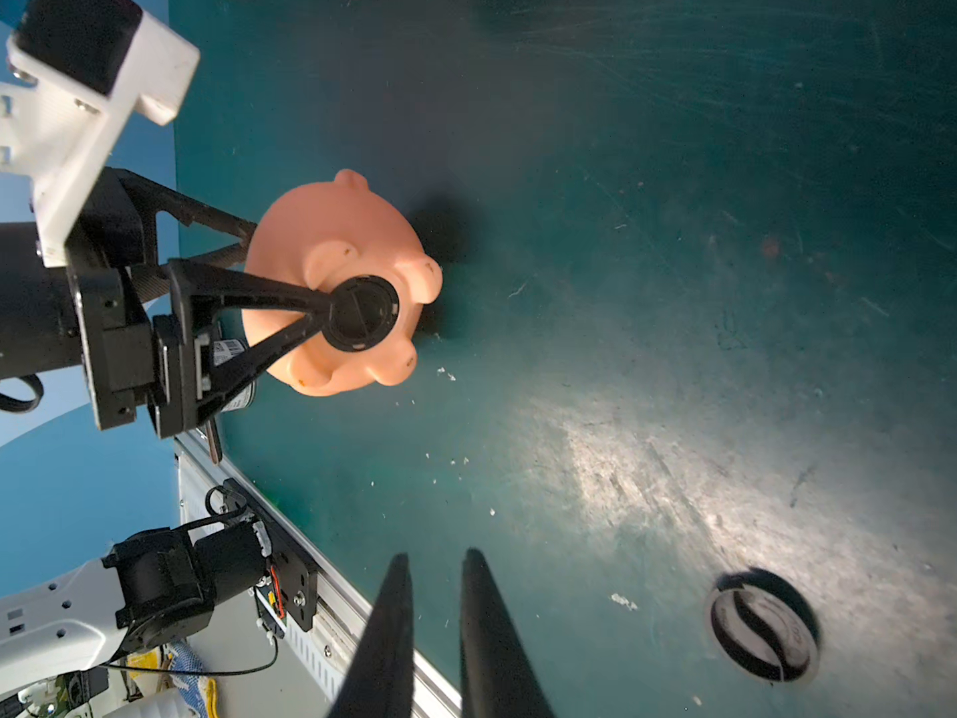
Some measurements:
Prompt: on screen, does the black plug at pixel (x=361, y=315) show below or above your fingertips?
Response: above

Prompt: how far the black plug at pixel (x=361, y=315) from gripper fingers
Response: approximately 14.9 centimeters

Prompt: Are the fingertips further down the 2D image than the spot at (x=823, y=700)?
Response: no

